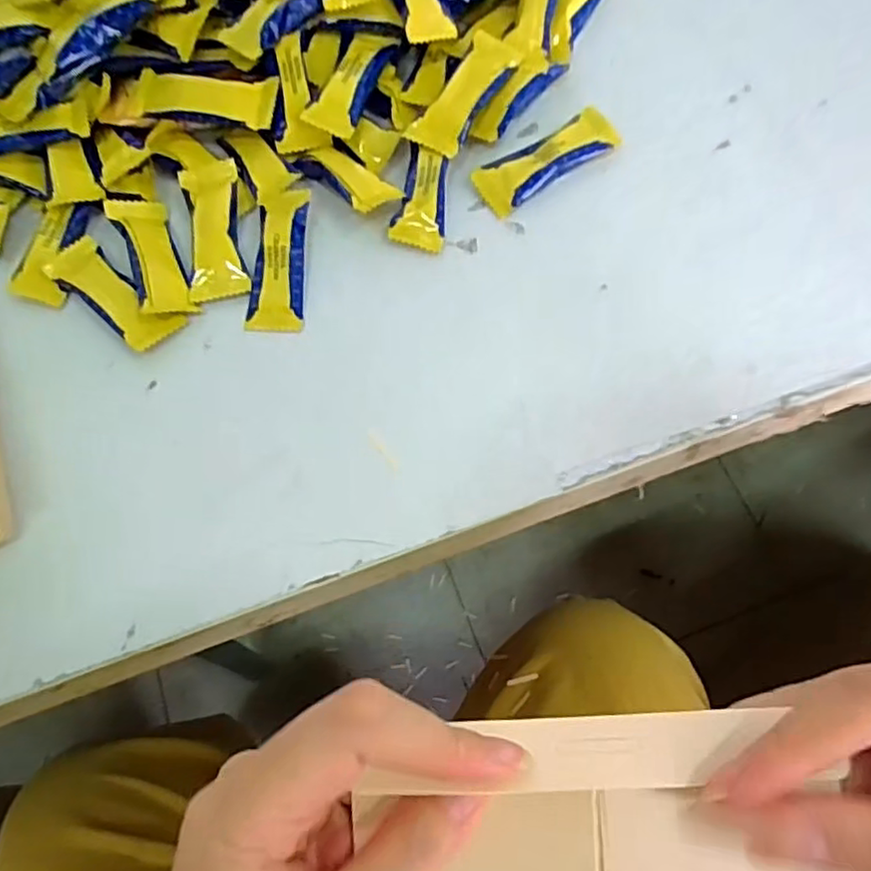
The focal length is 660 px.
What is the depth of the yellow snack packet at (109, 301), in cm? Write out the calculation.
Endpoints: (60, 252), (166, 339)
Actual size: about 6.1 cm
Size in pixels = sqrt((166 - 60)^2 + (339 - 252)^2) = 137 px
Depth = focal length * actual size / size in pixels = 660 * 6.1 / 137 = 29.4 cm
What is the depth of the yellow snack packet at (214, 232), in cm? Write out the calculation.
Endpoints: (205, 167), (221, 300)
Actual size: about 6.1 cm
Size in pixels = sqrt((221 - 205)^2 + (300 - 167)^2) = 134 px
Depth = focal length * actual size / size in pixels = 660 * 6.1 / 134 = 30.0 cm
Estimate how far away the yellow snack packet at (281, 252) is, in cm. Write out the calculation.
Endpoints: (282, 191), (276, 332)
Actual size: about 6.3 cm
Size in pixels = sqrt((282 - 276)^2 + (332 - 191)^2) = 141 px
Depth = focal length * actual size / size in pixels = 660 * 6.3 / 141 = 29.5 cm
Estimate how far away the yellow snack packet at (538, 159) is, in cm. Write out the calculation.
Endpoints: (481, 201), (608, 120)
Actual size: about 7.0 cm
Size in pixels = sqrt((608 - 481)^2 + (201 - 120)^2) = 151 px
Depth = focal length * actual size / size in pixels = 660 * 7.0 / 151 = 30.6 cm
